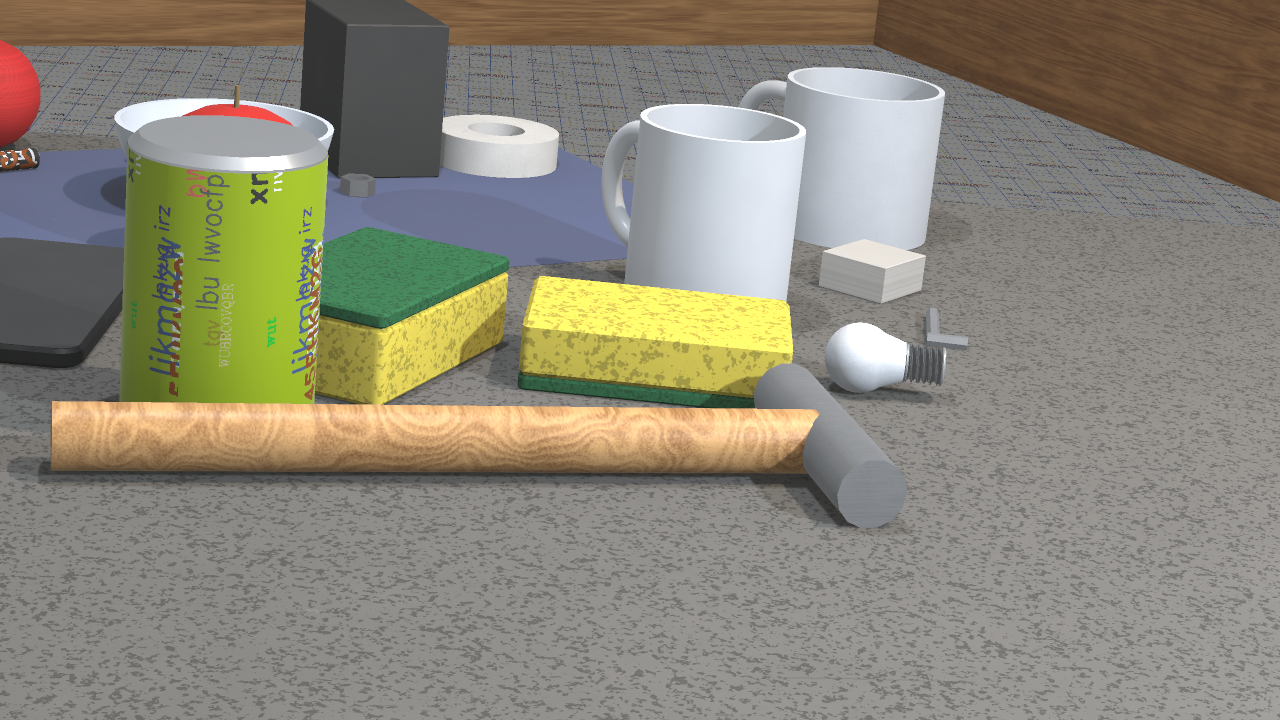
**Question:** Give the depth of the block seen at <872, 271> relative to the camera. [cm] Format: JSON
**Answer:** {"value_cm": 118.4}

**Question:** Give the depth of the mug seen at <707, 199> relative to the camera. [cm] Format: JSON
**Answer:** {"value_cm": 109.1}

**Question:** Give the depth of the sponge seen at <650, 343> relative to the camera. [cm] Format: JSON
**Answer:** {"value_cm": 100.4}

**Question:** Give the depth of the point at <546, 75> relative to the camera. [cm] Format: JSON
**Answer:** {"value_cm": 474.3}

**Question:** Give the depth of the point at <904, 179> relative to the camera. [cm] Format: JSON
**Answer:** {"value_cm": 127.1}

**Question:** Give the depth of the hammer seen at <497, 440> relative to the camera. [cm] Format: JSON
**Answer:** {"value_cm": 90.2}

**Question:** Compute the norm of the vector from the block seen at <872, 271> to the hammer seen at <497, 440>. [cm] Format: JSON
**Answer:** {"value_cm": 33.5}

